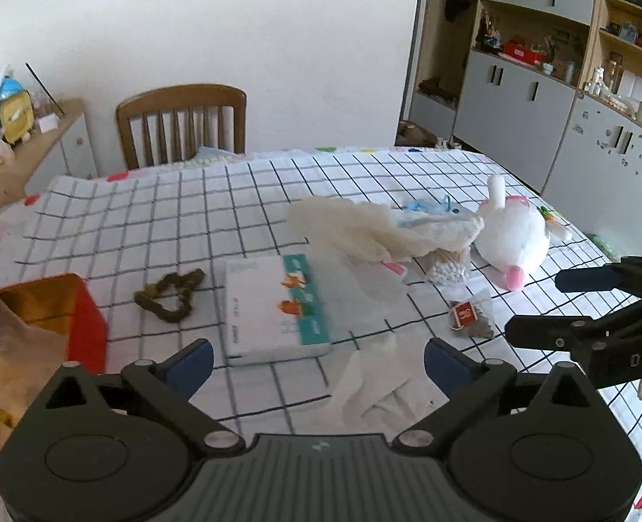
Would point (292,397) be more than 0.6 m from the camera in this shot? No.
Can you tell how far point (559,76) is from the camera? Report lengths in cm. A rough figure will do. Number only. 155
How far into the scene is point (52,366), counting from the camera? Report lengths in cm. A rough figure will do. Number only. 22
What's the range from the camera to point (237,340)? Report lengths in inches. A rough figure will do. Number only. 10
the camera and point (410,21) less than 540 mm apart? No.
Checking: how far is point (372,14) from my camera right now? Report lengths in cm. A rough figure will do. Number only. 103
